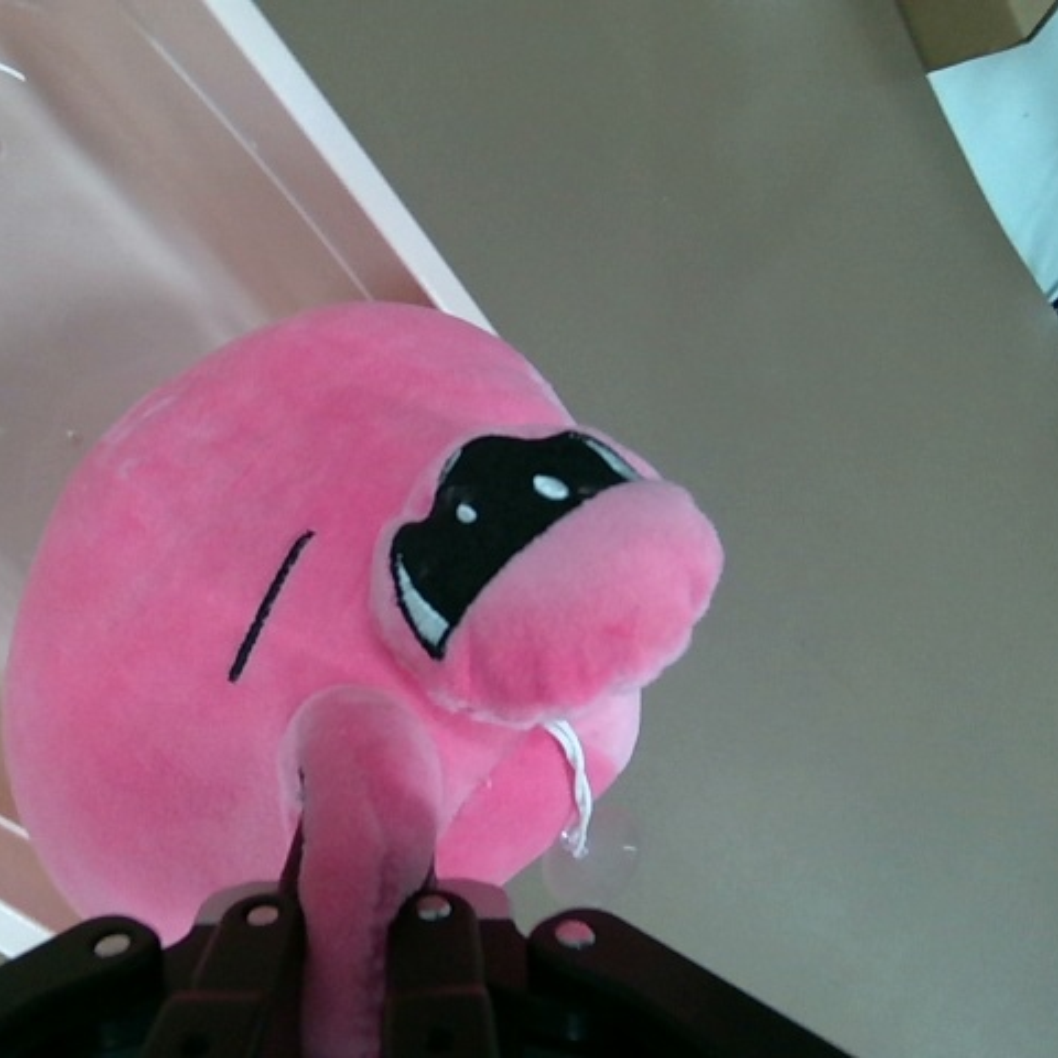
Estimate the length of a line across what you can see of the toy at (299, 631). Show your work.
Real size: about 14.5 cm
Opposite edges: (69, 488), (587, 810)
Size in pixels = sqrt((587 - 69)^2 + (810 - 488)^2) = 610 px
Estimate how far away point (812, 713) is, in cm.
58.6
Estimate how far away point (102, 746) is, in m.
0.182
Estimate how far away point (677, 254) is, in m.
0.480
